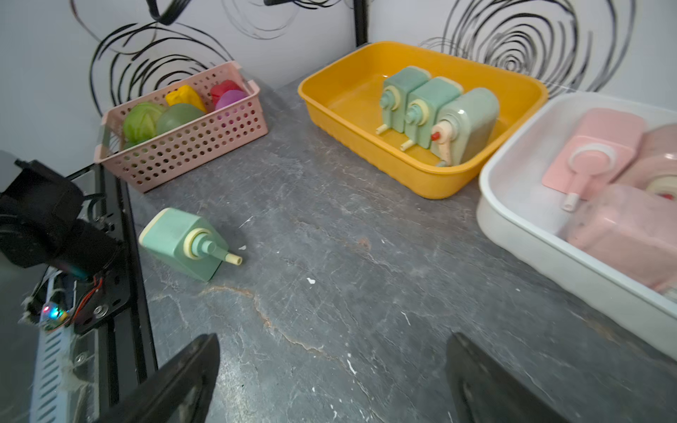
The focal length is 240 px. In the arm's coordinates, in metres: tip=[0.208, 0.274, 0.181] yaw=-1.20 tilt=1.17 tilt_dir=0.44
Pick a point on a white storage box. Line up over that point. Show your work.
White storage box: at (537, 141)
Spot straight below the gripper: (364, 392)
Error right in the picture ≈ 0.268 m
Error up in the picture ≈ 0.265 m
Picture right, in the arm's axes = (cos(yaw), sin(yaw)) = (cos(-1.20), sin(-1.20)) = (0.362, -0.932)
Picture up, in the arm's axes = (-sin(yaw), cos(yaw)) = (0.932, 0.362)
Move = error right × picture right + error up × picture up = 0.268 × (0.362, -0.932) + 0.265 × (0.932, 0.362) = (0.344, -0.154) m
Target = tip + move = (0.208, 0.274) + (0.344, -0.154) = (0.552, 0.120) m
Distance to move = √(0.344² + (-0.154)²) = 0.377 m
Lined up before the move (within 0.02 m)? 0.377 ≥ 0.02, so no
